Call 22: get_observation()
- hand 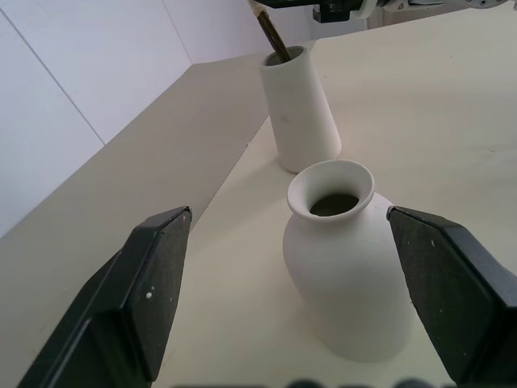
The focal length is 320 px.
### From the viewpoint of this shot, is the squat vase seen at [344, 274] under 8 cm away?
No

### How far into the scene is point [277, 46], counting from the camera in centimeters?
The camera is separated from point [277, 46] by 33.0 cm.

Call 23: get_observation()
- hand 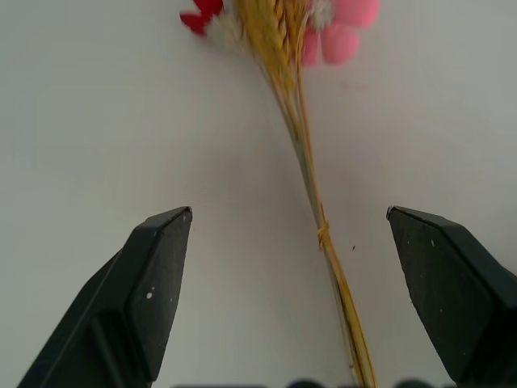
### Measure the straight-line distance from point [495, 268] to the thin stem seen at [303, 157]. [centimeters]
The segment joining point [495, 268] and the thin stem seen at [303, 157] has a length of 10.4 cm.

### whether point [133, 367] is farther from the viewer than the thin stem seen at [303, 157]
No

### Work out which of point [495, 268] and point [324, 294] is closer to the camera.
Of point [495, 268] and point [324, 294], nearest the camera position is point [495, 268].

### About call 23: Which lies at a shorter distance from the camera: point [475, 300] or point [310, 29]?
Of point [475, 300] and point [310, 29], the shallower in depth is point [475, 300].

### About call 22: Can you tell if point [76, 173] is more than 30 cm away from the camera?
Yes

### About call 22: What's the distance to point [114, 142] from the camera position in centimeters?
Point [114, 142] lies at roughly 71.4 cm from the camera.

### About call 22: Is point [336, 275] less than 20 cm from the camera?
Yes

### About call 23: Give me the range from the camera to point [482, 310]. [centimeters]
From where the picture was taken, point [482, 310] is about 6.1 cm away.

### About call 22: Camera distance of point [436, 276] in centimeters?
The camera sees point [436, 276] at a depth of 7.7 cm.

